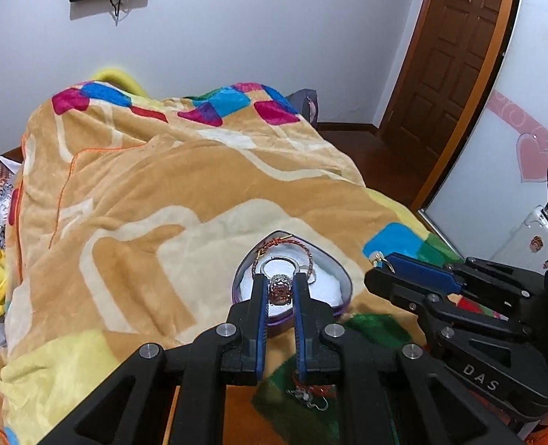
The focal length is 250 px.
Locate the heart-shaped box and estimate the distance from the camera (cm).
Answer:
[332,282], 21.5 cm

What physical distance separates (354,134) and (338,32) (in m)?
0.92

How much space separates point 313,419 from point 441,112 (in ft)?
6.50

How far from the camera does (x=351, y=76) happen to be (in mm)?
1619

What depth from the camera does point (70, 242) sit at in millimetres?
220

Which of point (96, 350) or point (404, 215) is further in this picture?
point (404, 215)

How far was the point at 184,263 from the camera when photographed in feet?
0.76

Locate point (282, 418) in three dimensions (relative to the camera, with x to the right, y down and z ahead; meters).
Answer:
(0.005, 0.142, 0.141)

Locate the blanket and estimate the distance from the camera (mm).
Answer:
[137,208], 255 mm

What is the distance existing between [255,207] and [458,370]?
0.26 m

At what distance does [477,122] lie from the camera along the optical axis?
0.79 metres

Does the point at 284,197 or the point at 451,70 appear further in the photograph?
the point at 451,70

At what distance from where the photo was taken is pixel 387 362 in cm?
6.5

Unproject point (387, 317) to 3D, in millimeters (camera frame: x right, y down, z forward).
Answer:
(104, 88, 206)

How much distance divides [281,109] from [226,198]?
0.49m

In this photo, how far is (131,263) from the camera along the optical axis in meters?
0.21

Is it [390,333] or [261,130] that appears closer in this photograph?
[390,333]

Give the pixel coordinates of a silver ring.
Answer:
(279,278)

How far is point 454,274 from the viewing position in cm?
13.2

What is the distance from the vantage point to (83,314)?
162mm
